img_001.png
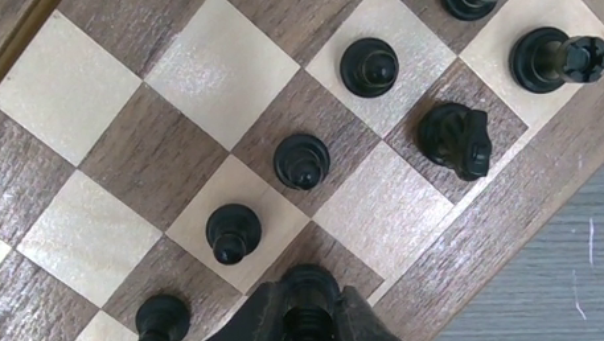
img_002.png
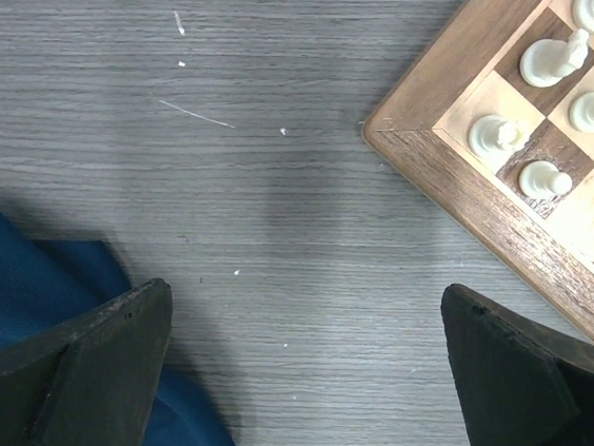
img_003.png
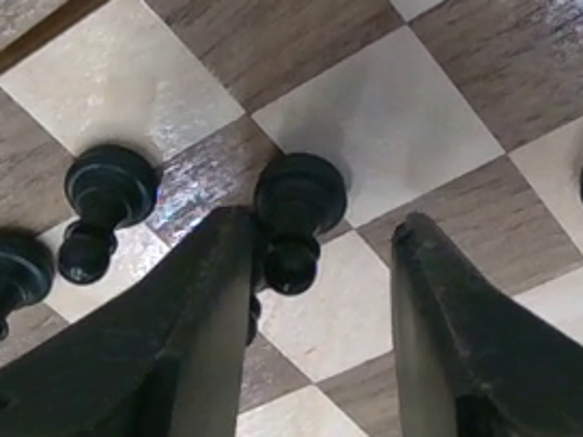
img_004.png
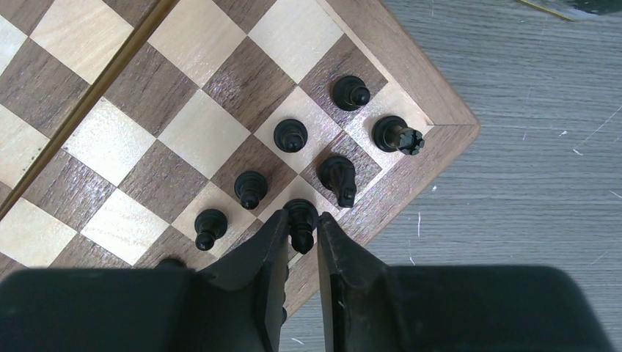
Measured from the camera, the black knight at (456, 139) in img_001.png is 14.4 cm away.
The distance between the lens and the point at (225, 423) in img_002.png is 24.5 cm.
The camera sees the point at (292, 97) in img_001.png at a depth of 16.0 cm.
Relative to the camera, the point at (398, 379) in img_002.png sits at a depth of 23.4 cm.
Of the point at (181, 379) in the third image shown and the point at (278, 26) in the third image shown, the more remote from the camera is the point at (278, 26) in the third image shown.
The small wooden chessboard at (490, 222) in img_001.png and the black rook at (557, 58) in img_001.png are 5.1 cm apart.
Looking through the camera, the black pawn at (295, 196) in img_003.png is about 15.4 cm away.
